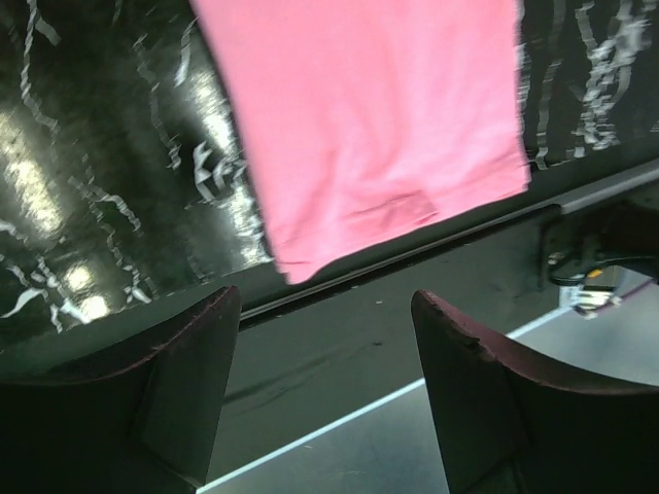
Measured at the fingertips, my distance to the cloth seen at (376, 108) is 16.4cm.
